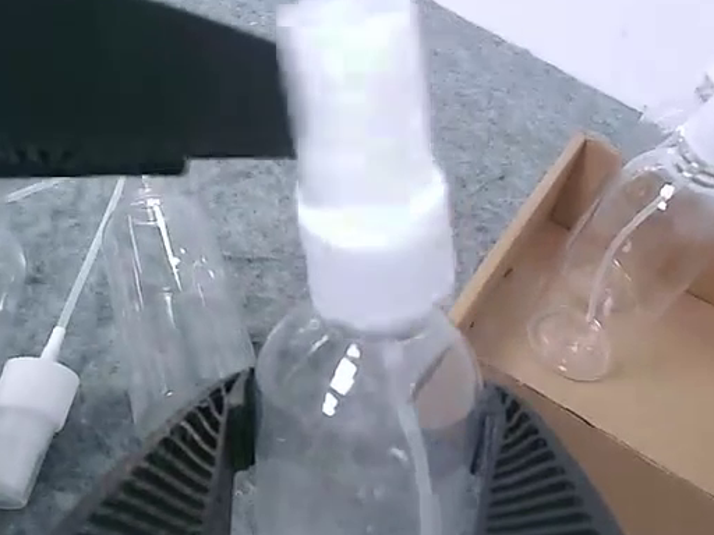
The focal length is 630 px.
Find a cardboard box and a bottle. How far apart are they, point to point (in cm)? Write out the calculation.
Cardboard box: pixel (679, 438), depth ≈ 25.3 cm
Bottle: pixel (180, 321), depth ≈ 24.5 cm
Offset in the image plane ≈ 20.4 cm
Depth offset = 25.3 - 24.5 = 0.8 cm
Total distance = sqrt(offset in the image plane^2 + depth offset^2) = sqrt(20.4^2 + 0.8^2) = 20.4 cm
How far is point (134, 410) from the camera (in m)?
0.22
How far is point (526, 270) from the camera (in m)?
0.30
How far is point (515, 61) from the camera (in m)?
0.44
